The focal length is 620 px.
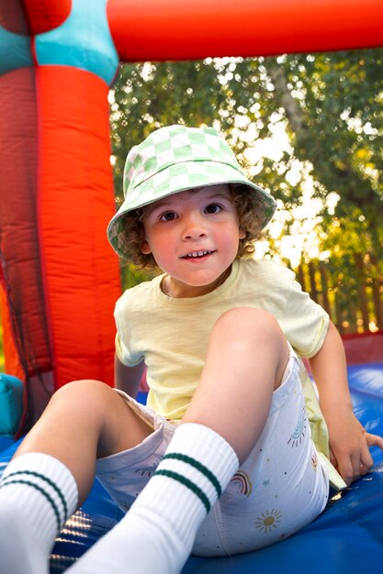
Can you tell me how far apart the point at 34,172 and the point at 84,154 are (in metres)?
0.16

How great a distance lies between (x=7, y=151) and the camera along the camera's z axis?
1.79 meters

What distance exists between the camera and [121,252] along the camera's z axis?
1137 mm

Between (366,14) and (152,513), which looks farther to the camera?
(366,14)

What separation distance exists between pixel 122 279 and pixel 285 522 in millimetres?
1891

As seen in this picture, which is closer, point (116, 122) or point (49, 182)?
point (49, 182)

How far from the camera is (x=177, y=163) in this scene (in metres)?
0.94

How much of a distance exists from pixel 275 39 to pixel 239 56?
125 millimetres

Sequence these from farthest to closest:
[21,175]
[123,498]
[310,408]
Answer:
[21,175]
[310,408]
[123,498]

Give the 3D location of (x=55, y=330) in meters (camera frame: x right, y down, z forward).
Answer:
(-0.39, 0.12, 1.79)

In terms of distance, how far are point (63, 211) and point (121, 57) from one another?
0.58 m

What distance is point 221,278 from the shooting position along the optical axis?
105cm

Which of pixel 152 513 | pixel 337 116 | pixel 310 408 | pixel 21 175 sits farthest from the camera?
pixel 337 116

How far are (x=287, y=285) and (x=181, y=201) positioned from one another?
0.76 feet

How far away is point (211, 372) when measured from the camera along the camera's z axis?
28.5 inches

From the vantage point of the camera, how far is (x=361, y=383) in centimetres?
188

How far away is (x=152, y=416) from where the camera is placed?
85 centimetres

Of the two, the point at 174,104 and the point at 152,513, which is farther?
the point at 174,104

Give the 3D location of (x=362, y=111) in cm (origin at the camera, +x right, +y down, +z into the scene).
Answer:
(64, -66, 234)

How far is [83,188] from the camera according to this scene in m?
1.84

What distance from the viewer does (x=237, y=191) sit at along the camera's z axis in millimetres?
1037

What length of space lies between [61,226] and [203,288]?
87cm

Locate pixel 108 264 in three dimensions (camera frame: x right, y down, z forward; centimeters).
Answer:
(-25, -7, 188)
